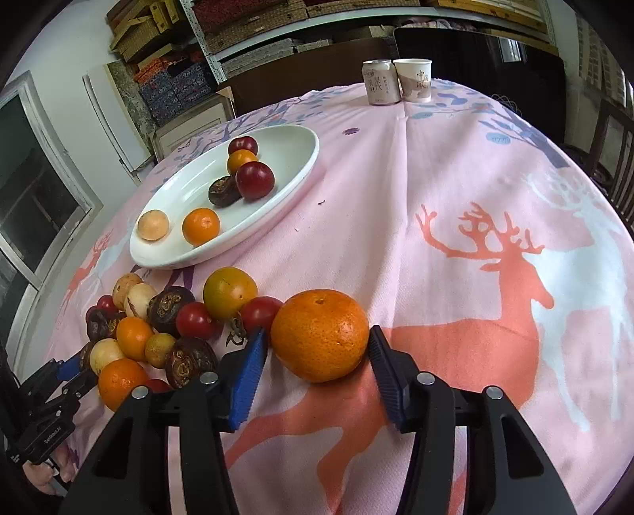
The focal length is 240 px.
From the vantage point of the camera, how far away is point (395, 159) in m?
0.226

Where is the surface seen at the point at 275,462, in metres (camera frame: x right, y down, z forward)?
(-0.021, 0.094, 0.091)

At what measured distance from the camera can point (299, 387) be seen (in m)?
0.114

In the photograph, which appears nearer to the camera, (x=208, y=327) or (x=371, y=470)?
(x=371, y=470)

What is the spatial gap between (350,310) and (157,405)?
0.089 m

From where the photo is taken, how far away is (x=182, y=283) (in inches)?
8.03

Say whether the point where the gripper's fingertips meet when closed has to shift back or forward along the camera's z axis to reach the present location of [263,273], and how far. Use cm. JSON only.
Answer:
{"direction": "forward", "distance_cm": 5.4}

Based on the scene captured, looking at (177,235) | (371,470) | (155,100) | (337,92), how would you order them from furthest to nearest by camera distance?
(155,100) → (337,92) → (177,235) → (371,470)

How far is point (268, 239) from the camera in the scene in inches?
7.84

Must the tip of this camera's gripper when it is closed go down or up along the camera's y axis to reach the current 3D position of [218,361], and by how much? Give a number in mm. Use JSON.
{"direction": "down", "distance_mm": 22}

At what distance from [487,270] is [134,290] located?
0.276 metres

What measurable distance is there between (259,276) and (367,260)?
8.1 cm

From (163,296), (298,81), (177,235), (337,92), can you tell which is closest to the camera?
(163,296)

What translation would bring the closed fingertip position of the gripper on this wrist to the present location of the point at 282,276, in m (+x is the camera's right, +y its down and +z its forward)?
(-0.027, -0.032, 0.046)

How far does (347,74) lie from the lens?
2.872 feet

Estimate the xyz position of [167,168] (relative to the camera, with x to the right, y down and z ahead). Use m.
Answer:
(-0.382, -0.256, 0.493)

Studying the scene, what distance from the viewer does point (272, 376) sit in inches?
4.89

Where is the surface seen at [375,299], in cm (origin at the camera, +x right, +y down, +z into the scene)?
(3.0, 1.6, 12.9)

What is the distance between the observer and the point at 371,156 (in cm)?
24.5

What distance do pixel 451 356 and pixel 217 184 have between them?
267mm

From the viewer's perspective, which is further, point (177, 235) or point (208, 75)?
point (208, 75)

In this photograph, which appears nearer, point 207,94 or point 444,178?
point 444,178

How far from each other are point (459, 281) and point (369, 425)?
9.5cm

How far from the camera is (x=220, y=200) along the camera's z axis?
0.242 metres

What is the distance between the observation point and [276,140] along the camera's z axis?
29.6 centimetres

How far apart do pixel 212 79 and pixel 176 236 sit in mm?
1349

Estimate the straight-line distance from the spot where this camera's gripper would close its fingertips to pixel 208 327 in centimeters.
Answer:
7.6
